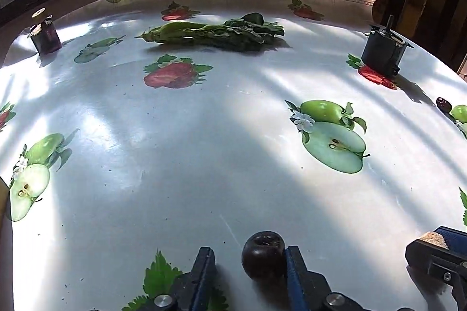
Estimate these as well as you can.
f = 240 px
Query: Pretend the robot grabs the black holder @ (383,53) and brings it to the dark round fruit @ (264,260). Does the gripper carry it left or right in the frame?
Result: Left.
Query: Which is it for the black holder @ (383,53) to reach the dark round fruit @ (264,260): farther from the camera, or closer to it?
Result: Closer.
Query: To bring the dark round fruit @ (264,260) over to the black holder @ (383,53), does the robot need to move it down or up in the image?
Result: Up.
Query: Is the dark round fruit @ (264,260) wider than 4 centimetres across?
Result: No.
